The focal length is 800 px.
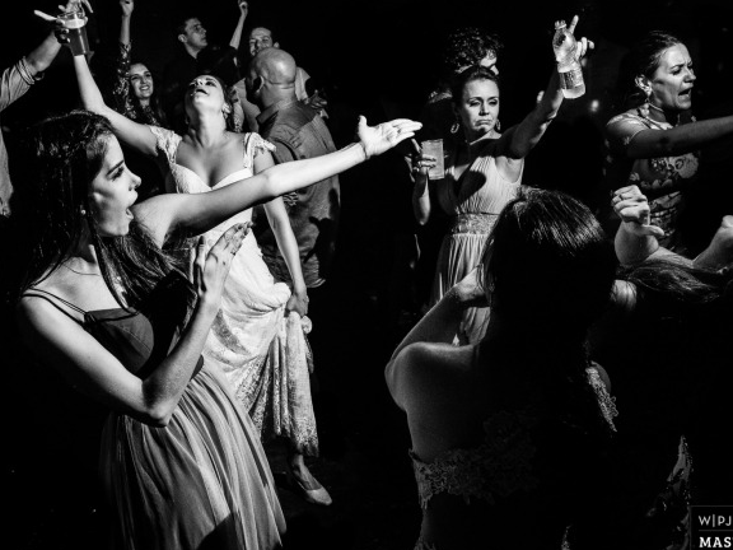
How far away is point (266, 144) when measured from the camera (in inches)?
123

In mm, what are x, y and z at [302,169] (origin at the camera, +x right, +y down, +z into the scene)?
(-168, -275, 2086)

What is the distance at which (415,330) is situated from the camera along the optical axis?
5.62 feet

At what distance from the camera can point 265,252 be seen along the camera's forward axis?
369cm

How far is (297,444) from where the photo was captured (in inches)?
120

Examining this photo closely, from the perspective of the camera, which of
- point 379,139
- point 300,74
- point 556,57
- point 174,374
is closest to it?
point 174,374

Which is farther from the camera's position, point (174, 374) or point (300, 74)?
point (300, 74)

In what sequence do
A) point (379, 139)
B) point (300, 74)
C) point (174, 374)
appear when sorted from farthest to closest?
point (300, 74) > point (379, 139) > point (174, 374)

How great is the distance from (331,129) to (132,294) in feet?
9.31

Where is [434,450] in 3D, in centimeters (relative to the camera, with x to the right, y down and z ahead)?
(14, 35, 162)

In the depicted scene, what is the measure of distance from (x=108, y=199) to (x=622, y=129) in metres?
2.01

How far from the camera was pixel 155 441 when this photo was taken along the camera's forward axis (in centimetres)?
175

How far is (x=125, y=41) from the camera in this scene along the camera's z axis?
4121 millimetres

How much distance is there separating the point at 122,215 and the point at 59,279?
214mm

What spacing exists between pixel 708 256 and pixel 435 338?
0.81 meters

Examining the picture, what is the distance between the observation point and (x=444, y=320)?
66.9 inches

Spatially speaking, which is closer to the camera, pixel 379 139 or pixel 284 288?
pixel 379 139

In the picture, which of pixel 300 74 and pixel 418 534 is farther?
pixel 300 74

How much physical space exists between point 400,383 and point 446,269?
1.66 m

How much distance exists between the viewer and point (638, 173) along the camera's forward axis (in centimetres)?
311

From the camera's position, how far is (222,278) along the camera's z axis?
1.67 metres

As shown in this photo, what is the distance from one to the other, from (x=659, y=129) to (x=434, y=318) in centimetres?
168

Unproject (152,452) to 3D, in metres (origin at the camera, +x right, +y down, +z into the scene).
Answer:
(-0.47, 0.39, 1.74)
